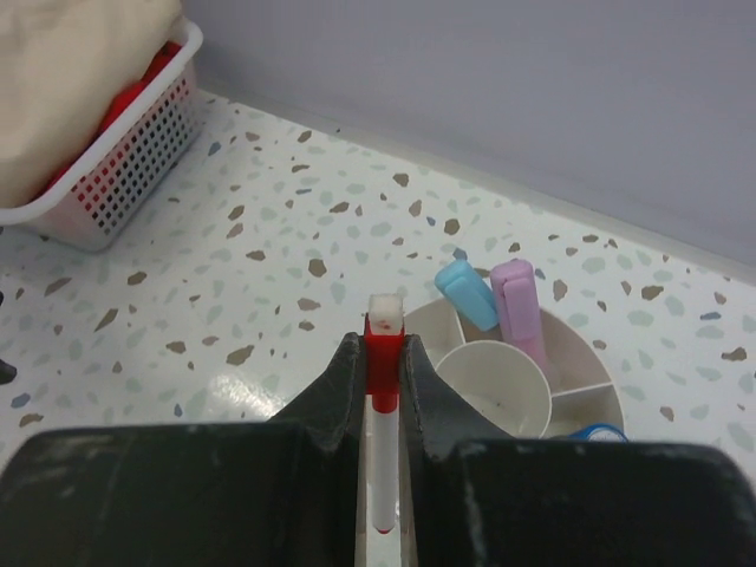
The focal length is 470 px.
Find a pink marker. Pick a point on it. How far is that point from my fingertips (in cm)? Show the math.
Where the fingertips would meet: pixel (382, 346), depth ≈ 14.9 cm
Pink marker: pixel (513, 280), depth ≈ 25.2 cm
Forward = object depth − fingertip depth = 25.2 − 14.9 = 10.3 cm
Right of the fingertips ≈ 7.0 cm
Down from the fingertips ≈ -2.3 cm
Straight-line distance = √(forward² + right² + down²) = √(10.3² + 7.0² + (-2.3)²) = 12.7 cm
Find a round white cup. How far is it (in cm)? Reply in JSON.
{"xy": [497, 378], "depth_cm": 27.0}
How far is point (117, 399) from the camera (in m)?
0.38
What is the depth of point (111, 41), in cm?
39.9
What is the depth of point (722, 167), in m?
0.34
